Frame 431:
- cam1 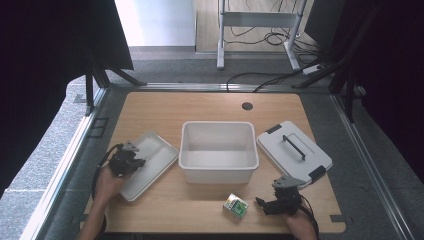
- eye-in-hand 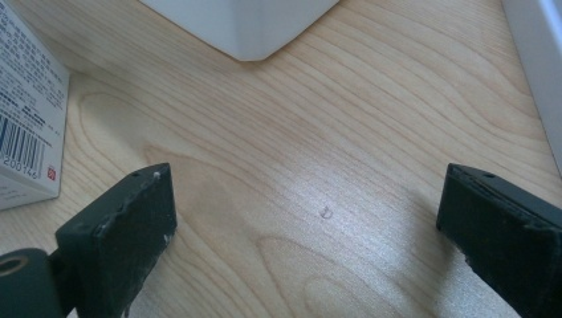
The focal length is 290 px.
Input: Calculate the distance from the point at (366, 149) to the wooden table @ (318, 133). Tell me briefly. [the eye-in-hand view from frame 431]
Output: ~20 millimeters
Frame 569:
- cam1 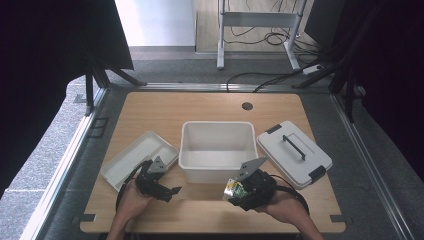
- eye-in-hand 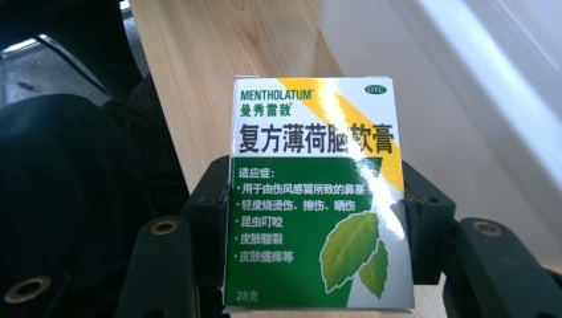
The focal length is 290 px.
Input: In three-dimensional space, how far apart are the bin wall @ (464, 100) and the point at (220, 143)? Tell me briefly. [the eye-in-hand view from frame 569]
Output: Around 203 millimeters, point to point.
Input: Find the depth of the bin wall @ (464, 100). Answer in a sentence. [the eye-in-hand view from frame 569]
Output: That's 233 millimeters.
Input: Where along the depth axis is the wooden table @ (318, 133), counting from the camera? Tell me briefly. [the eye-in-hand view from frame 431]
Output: Around 116 millimeters.
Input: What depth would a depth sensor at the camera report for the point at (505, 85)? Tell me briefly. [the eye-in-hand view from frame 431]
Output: Estimated at 127 millimeters.
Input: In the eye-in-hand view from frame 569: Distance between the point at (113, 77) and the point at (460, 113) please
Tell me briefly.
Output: About 491 millimeters.
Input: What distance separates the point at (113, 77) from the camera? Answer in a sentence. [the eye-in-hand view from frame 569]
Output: The camera is 469 millimeters from the point at (113, 77).
